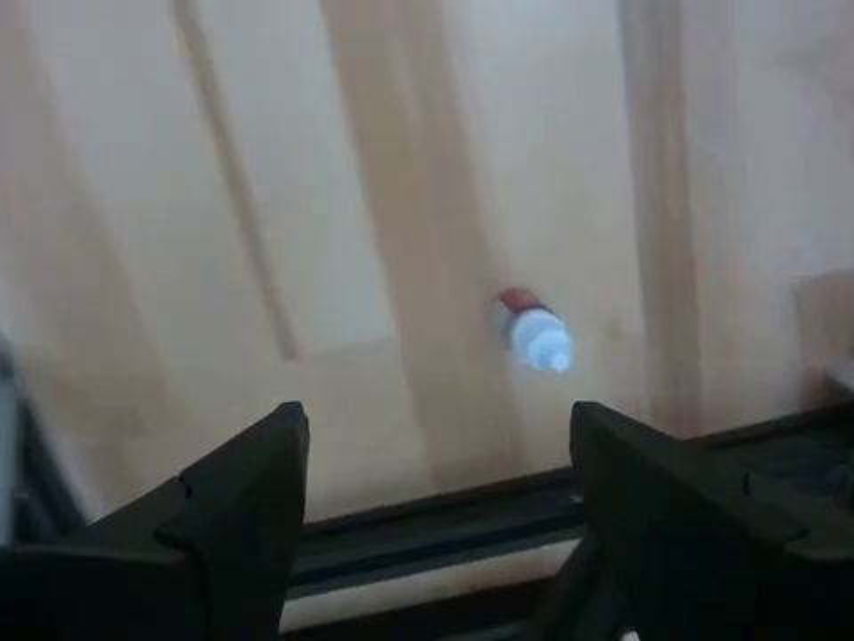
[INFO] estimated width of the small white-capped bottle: 0.7 inches
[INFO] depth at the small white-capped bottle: 6.9 inches
